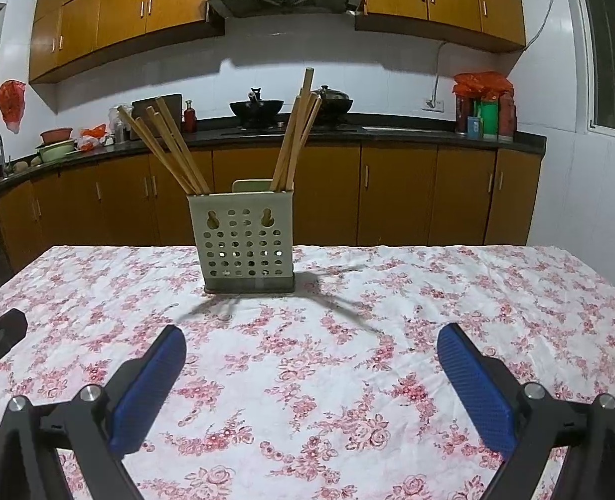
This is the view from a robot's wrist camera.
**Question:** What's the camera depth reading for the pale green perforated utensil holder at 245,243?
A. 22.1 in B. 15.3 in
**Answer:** B.

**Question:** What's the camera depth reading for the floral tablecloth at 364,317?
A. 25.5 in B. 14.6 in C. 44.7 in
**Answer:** B.

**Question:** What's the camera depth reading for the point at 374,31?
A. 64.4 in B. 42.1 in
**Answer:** A.

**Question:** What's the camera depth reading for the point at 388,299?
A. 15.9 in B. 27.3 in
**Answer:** A.

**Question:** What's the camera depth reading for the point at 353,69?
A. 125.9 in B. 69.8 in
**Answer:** B.

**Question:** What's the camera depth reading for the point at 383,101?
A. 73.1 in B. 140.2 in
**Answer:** A.

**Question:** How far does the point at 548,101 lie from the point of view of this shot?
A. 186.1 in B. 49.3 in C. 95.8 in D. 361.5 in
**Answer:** B.

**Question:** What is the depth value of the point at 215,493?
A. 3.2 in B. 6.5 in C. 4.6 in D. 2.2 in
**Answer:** B.

